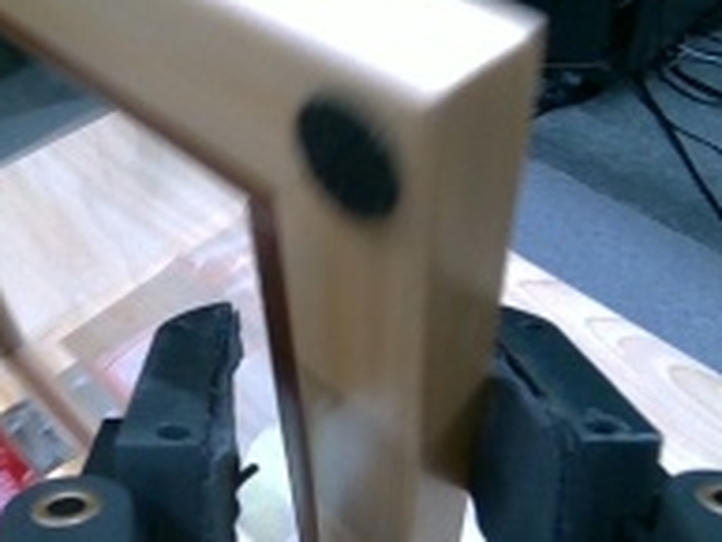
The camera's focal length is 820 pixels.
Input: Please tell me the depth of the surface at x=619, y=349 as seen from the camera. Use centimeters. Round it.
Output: The depth is 43 centimeters.
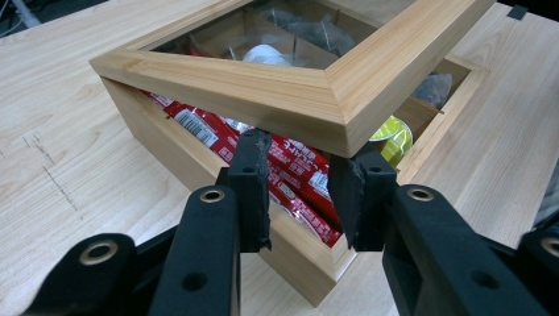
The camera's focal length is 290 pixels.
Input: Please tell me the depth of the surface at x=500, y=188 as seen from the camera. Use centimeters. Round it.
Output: The depth is 26 centimeters.
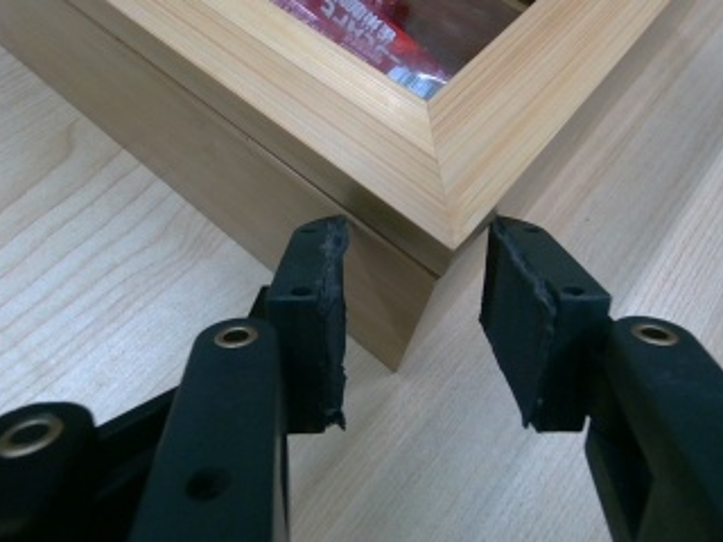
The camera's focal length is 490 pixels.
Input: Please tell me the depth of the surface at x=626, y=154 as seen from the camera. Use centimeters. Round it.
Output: The depth is 20 centimeters.
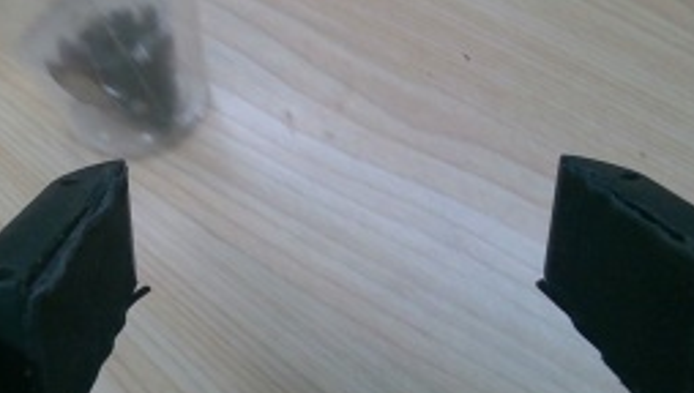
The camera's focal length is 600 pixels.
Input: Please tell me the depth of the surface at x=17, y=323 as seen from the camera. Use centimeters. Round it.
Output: The depth is 6 centimeters.
